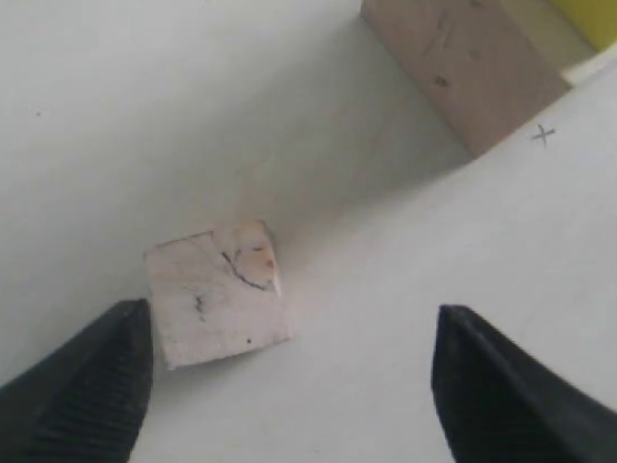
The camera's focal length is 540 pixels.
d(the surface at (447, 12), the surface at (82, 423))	14.9 centimetres.
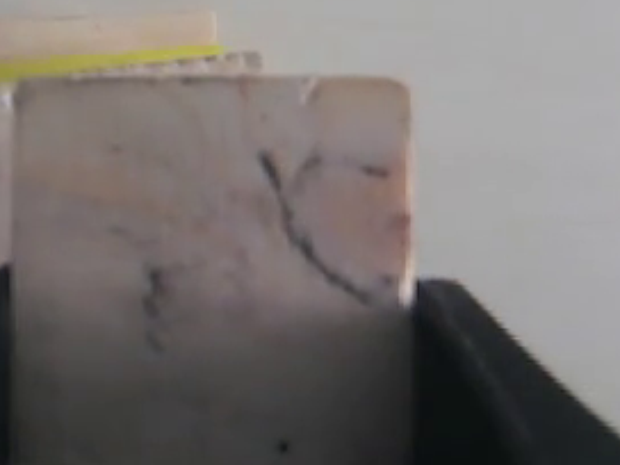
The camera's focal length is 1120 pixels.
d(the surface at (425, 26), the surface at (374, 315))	28.7 centimetres.
